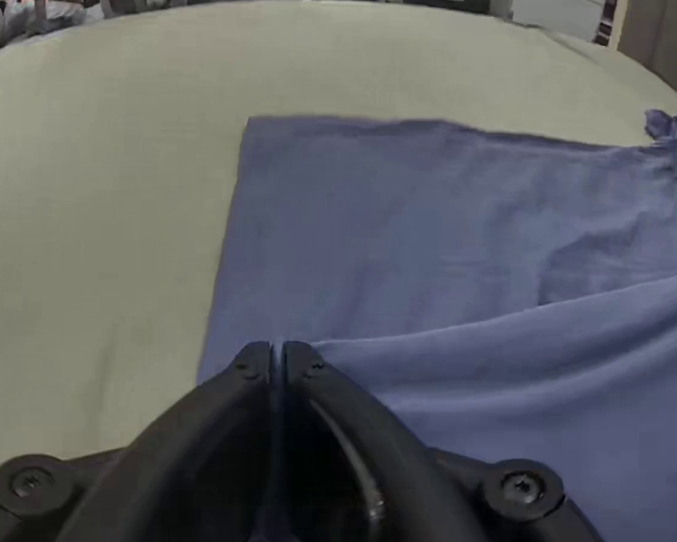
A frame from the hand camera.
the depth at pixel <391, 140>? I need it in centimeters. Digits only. 24.0
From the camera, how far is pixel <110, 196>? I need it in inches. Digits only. 7.0
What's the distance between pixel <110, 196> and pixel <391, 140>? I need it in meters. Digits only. 0.200
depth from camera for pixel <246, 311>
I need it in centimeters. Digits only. 14.6
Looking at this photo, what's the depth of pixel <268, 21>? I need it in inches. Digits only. 17.6
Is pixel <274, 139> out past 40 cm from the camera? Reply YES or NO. NO
